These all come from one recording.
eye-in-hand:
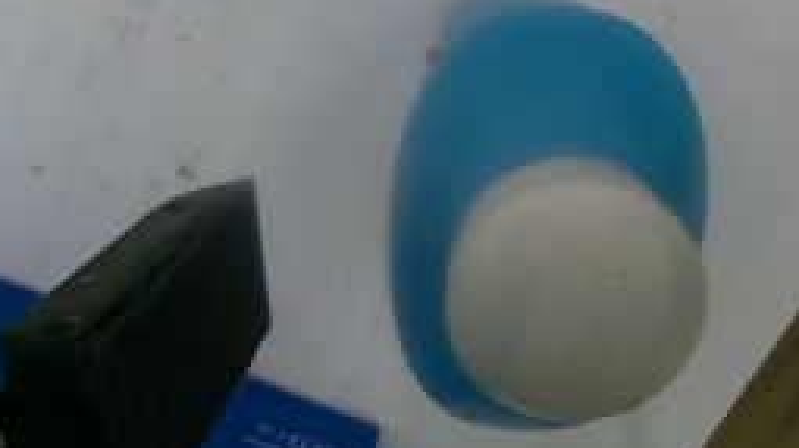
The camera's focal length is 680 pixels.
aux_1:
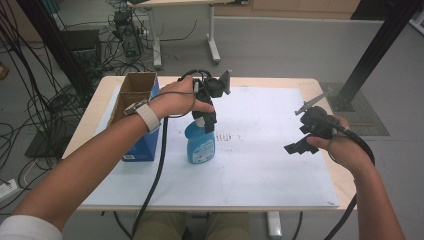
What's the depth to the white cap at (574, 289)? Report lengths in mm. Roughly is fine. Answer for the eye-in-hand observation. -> 73
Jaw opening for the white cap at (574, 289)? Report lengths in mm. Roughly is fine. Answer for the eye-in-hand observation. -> 32
